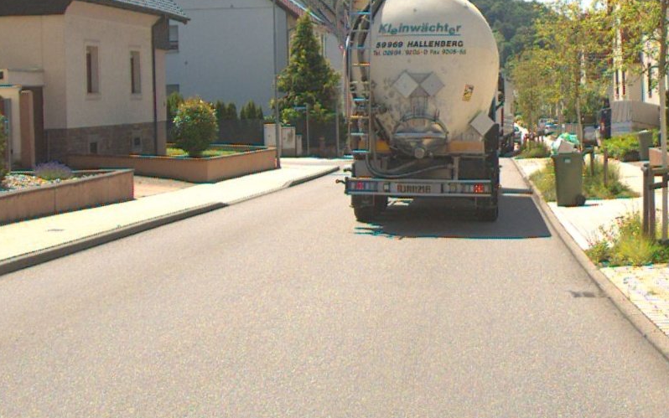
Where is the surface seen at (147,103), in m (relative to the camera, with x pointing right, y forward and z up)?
(-6.09, 44.50, 3.30)

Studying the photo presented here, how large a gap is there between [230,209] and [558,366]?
62.1 feet

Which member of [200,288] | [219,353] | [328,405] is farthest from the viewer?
[200,288]

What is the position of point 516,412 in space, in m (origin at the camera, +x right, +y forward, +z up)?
(1.01, 7.55, -1.08)

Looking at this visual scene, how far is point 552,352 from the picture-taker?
9.66 metres

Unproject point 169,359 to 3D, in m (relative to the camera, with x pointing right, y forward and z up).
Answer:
(-1.14, 9.57, -1.00)

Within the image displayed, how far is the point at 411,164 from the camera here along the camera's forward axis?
21123 mm

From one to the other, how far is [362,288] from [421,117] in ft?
24.5

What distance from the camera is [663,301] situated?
39.3ft

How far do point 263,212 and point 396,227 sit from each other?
4.61m

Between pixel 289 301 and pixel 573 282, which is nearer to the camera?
pixel 289 301

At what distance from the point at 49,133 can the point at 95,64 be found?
133 inches

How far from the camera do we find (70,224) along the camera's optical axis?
21.3m

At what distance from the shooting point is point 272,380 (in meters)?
8.71

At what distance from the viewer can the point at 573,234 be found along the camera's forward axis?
20.2m

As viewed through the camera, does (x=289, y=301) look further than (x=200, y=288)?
No

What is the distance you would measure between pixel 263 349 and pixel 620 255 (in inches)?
296

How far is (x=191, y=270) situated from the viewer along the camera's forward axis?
15.9 metres

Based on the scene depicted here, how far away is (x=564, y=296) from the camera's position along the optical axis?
12901 millimetres

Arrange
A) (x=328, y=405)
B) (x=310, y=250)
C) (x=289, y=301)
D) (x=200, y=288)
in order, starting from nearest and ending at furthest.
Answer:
1. (x=328, y=405)
2. (x=289, y=301)
3. (x=200, y=288)
4. (x=310, y=250)

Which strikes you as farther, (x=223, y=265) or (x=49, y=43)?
(x=49, y=43)

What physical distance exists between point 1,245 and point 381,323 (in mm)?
8032

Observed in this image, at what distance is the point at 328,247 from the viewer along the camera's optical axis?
18678 mm
